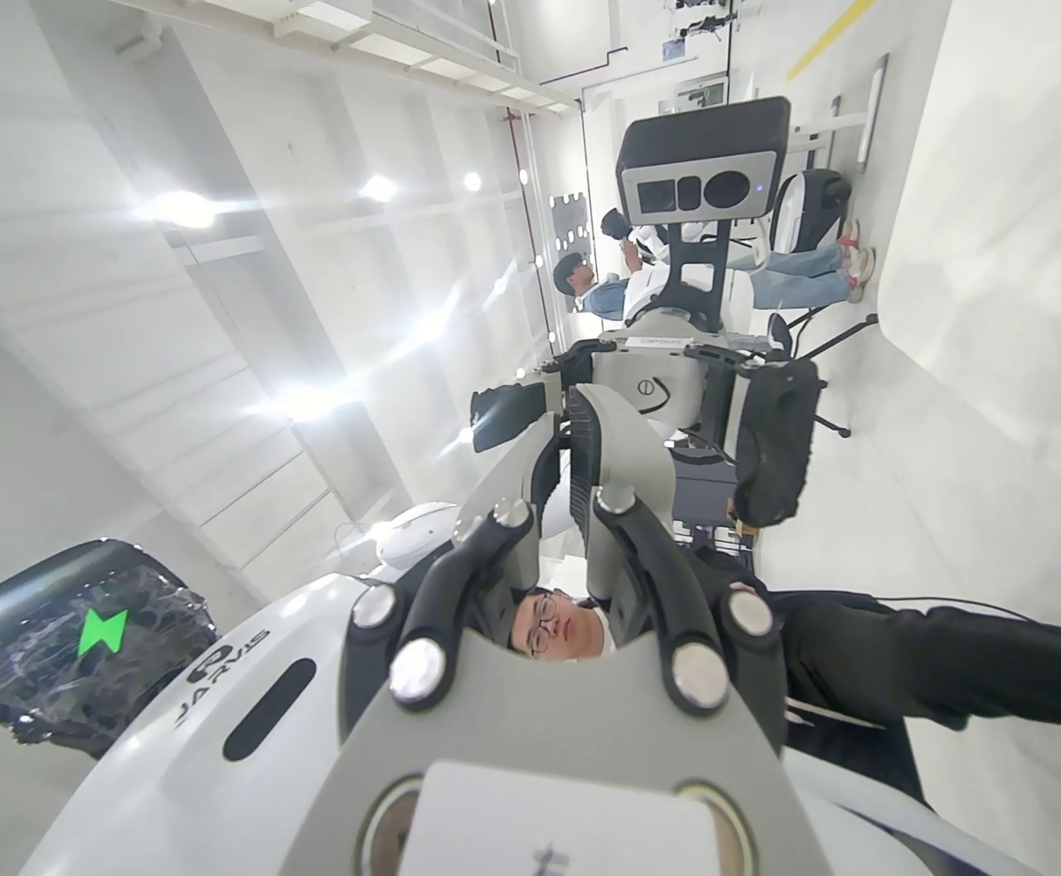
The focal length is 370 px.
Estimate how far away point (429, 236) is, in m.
4.40
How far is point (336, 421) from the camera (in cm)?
364.0
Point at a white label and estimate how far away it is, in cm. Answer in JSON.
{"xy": [481, 820], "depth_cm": 4.3}
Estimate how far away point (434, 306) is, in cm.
447.0
